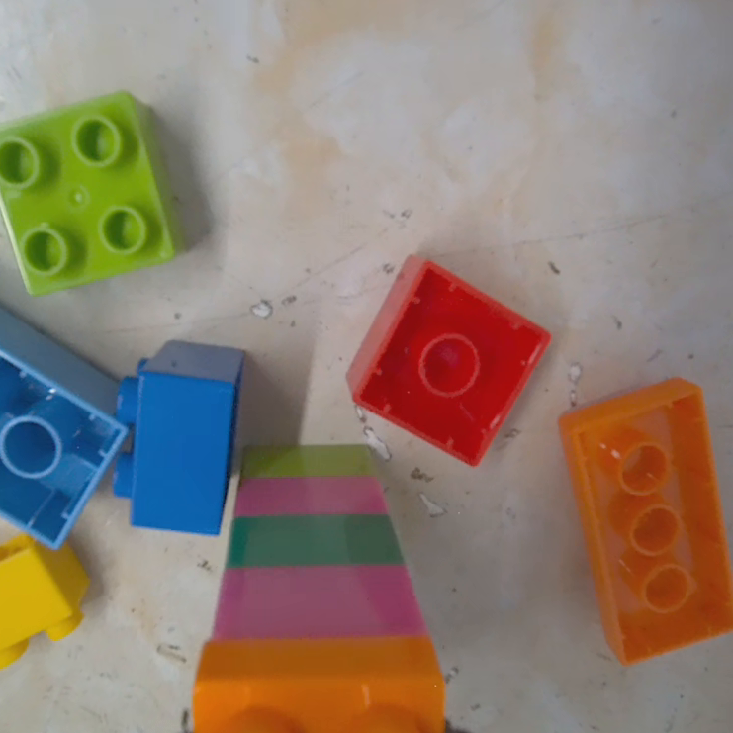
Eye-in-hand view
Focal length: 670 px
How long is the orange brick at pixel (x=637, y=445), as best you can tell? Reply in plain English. Approximately 0.061 meters.
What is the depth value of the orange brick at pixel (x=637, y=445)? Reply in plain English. Its depth is about 0.150 meters.
